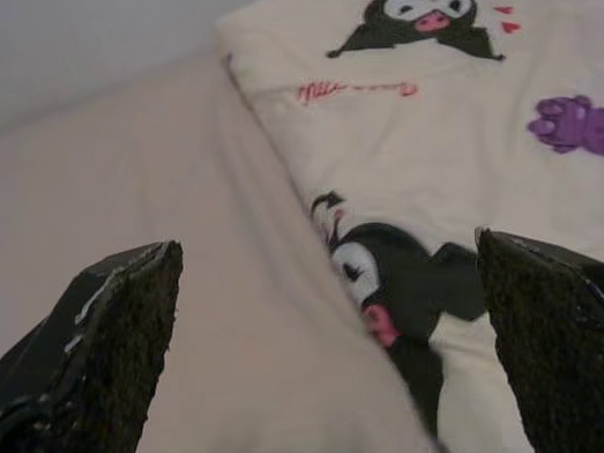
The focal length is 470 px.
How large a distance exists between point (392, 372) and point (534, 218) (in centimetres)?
18.2

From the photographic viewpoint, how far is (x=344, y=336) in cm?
42.7

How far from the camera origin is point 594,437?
0.067 metres

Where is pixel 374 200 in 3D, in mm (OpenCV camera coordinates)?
(69, -25, 453)

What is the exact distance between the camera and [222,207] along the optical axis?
0.554 metres

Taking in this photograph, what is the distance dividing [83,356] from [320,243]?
1.425 feet

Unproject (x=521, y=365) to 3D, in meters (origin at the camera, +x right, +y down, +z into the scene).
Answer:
(0.041, 0.026, 0.089)

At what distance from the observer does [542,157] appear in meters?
0.455

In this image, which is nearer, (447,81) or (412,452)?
(412,452)

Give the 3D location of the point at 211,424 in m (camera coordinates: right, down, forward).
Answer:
(-0.077, 0.168, 0.400)

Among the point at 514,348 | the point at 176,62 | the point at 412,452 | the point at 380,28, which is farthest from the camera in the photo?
the point at 176,62

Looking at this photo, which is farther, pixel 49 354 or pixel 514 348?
pixel 514 348

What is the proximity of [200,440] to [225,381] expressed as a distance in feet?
0.169

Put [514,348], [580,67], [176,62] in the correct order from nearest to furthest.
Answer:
[514,348], [580,67], [176,62]

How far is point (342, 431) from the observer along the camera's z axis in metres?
0.380

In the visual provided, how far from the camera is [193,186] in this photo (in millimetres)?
586

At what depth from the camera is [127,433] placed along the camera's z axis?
76 millimetres

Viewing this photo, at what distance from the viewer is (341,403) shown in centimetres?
39.2

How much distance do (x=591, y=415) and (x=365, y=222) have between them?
1.233 ft

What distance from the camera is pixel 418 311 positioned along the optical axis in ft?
1.243

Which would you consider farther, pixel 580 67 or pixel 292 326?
pixel 580 67

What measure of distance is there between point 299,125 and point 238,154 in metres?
0.103

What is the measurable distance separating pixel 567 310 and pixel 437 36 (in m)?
0.600
